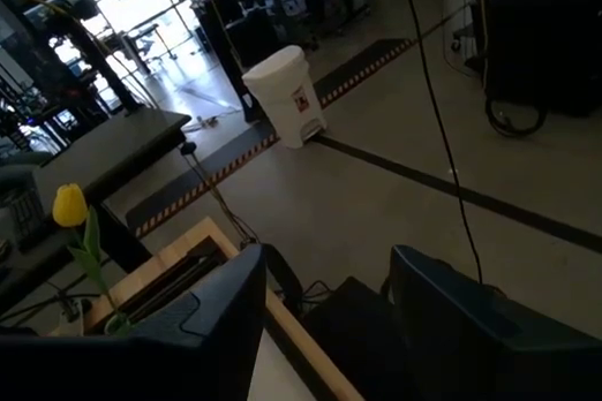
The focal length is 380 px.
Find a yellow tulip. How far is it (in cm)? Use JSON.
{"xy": [68, 205], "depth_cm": 40.7}
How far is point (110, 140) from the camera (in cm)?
122.7
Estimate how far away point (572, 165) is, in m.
1.615
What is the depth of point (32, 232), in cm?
102.6
